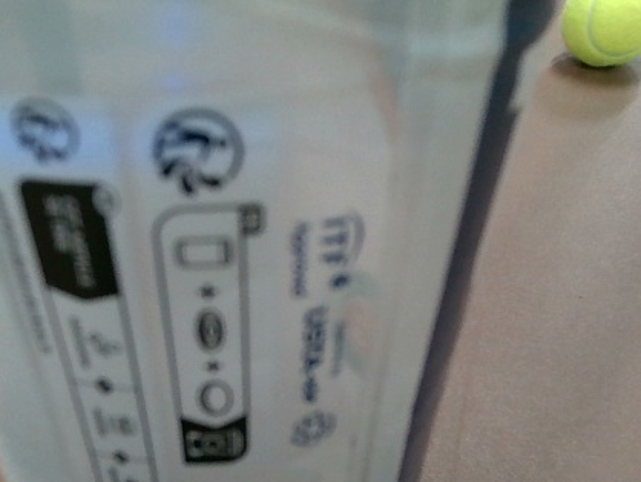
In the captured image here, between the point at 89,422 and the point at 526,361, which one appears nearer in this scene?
the point at 89,422

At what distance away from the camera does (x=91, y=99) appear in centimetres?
4.5

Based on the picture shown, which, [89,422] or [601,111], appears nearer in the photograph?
[89,422]

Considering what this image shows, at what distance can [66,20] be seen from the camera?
43 mm

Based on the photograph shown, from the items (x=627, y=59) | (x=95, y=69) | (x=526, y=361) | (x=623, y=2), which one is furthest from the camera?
(x=627, y=59)

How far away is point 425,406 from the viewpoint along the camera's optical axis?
75 millimetres

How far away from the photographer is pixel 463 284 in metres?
0.07

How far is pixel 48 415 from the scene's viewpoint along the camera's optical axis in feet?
0.20

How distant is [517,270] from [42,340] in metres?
0.28

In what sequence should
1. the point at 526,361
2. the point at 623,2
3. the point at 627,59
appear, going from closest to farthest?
1. the point at 526,361
2. the point at 623,2
3. the point at 627,59

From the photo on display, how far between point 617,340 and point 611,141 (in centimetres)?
17.1

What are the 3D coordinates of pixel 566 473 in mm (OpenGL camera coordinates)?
(91, -87, -223)

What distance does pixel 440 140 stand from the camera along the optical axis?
56mm

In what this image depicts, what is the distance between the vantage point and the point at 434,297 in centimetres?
6.5

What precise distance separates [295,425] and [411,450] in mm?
23

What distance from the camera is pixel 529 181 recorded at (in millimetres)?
366

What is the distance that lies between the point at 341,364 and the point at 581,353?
0.775 ft

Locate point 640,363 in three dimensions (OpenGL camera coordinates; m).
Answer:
(0.136, -0.053, -0.261)

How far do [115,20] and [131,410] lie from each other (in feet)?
0.12

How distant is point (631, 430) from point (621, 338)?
0.160 ft

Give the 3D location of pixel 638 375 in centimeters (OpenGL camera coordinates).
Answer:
(13.3, -5.7, -25.6)

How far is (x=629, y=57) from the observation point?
44.9 cm
